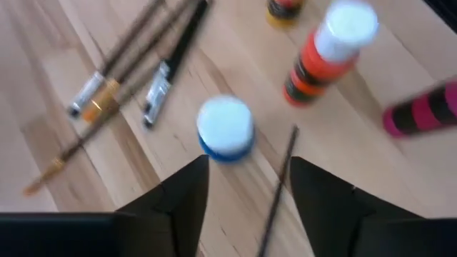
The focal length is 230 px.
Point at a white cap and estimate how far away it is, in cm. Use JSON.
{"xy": [348, 28], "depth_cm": 12.1}
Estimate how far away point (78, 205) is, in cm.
20.2
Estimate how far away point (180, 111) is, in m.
0.22
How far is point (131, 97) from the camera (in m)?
0.22
